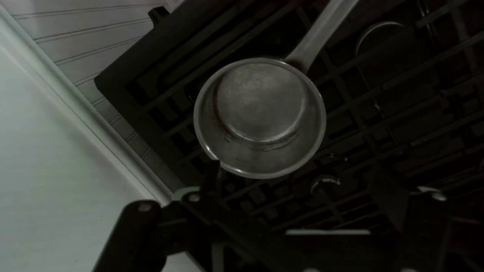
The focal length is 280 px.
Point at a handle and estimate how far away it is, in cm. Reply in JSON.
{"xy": [301, 57], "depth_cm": 29.3}
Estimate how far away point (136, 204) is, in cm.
10.6
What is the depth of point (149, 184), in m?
0.526
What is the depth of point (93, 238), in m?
0.442
